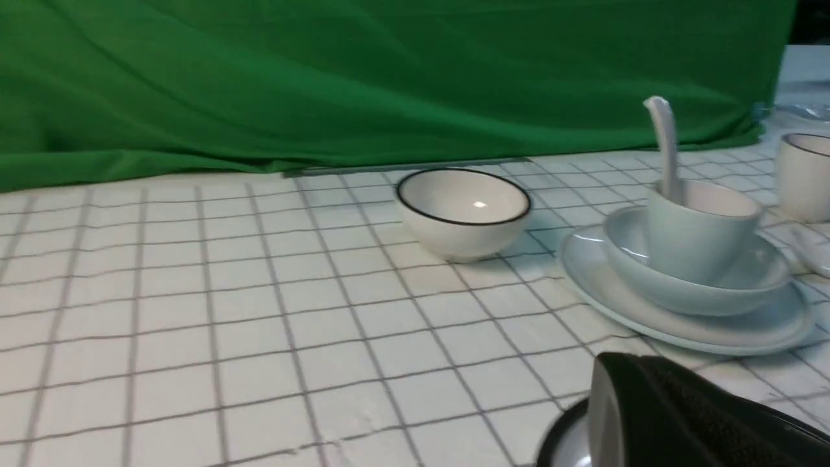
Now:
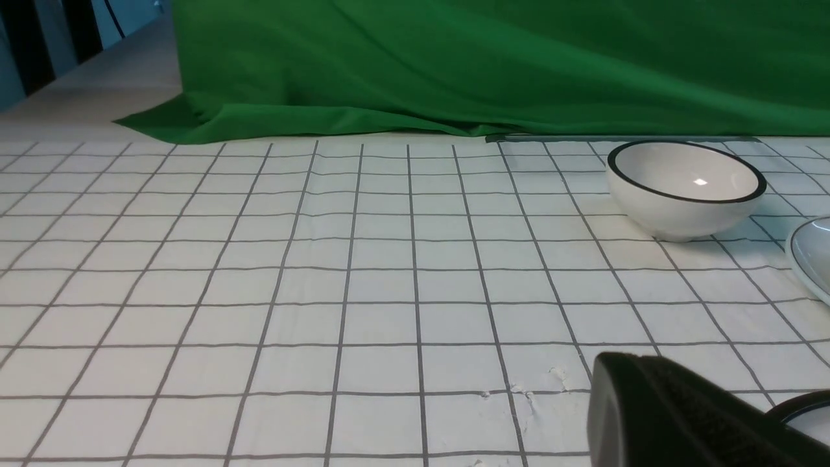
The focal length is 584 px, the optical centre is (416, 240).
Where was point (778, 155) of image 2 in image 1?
[546, 173]
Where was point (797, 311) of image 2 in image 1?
[573, 316]
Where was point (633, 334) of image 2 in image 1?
[434, 360]
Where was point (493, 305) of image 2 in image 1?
[298, 351]
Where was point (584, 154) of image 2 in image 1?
[379, 184]
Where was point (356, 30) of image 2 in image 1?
[125, 66]
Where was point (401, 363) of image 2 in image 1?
[201, 434]
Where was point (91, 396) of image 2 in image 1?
out of view
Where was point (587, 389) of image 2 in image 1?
[396, 425]
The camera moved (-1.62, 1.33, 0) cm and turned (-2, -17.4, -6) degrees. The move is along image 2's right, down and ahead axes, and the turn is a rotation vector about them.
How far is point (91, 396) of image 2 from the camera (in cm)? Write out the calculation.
In image 1: out of view, so can't triangulate
Depth ≈ 31.2 cm
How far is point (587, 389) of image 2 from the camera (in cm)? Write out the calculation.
In image 1: (396, 425)
Lens distortion: small
With the camera's turn undone = (396, 425) rotated by (2, 17.4, 6) degrees = (557, 414)
Disparity in x = 557 - 587 = -30 px
Pixels from centre = 557 - 416 = 141 px
Depth = (focal length · move right - pixels from centre · move ahead) / disparity = (584 · (-1.62) - 141 · 0) / (-30) = (-946.08 - 0) / (-30) = -946.08 / (-30) = 31.5 cm
